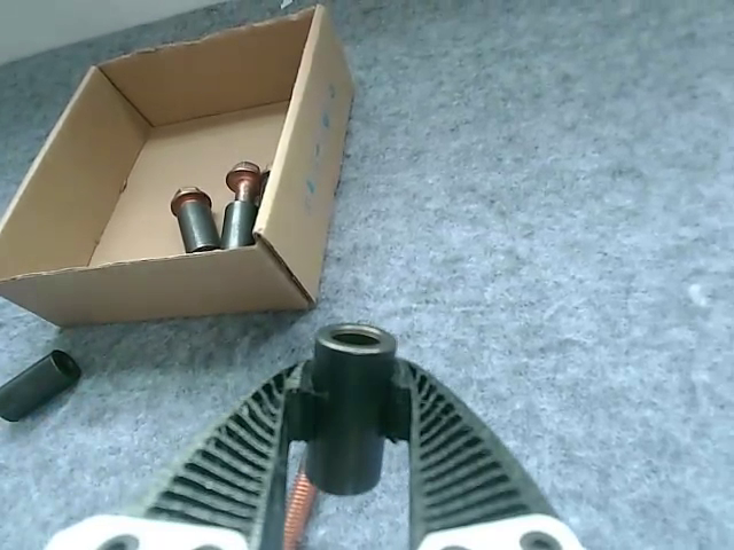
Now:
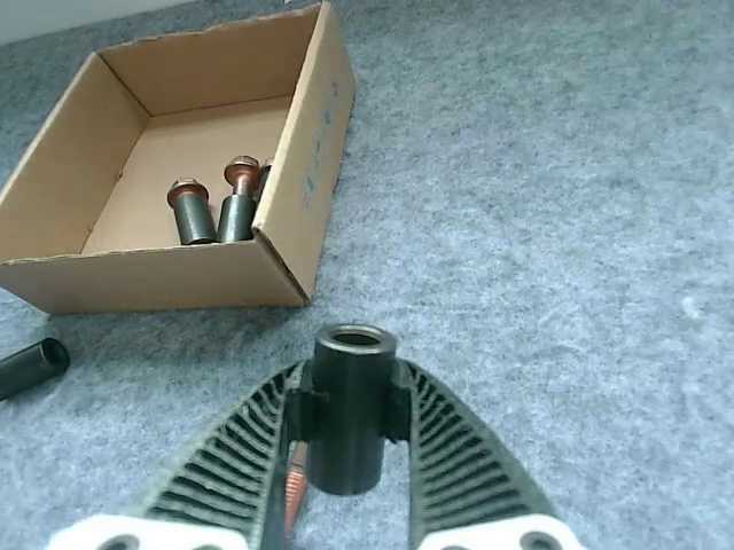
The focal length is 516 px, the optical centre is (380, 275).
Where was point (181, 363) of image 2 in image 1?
[190, 370]
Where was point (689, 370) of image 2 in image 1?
[698, 359]
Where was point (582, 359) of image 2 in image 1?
[589, 351]
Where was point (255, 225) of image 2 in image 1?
[256, 230]
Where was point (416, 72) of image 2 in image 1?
[413, 71]
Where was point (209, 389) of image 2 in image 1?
[218, 394]
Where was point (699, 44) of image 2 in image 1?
[697, 28]
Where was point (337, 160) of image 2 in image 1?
[338, 163]
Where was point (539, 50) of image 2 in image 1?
[536, 43]
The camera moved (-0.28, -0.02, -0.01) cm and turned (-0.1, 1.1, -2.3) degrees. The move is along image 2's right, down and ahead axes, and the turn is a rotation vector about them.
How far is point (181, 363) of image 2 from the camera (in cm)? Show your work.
Match in image 1: (190, 370)
Lens distortion: small
Without the rotation = (190, 370) rotated by (0.1, -1.1, 2.3) degrees = (175, 362)
Shift in x = 175 - 181 = -6 px, too small to triangulate
Depth by eye ~ 23.0 cm
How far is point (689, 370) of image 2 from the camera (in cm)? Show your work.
Match in image 1: (698, 359)
Lens distortion: small
Without the rotation = (698, 359) rotated by (0.1, -1.1, 2.3) degrees = (681, 369)
Shift in x = 681 - 689 = -8 px, too small to triangulate
Depth by eye ~ 17.4 cm
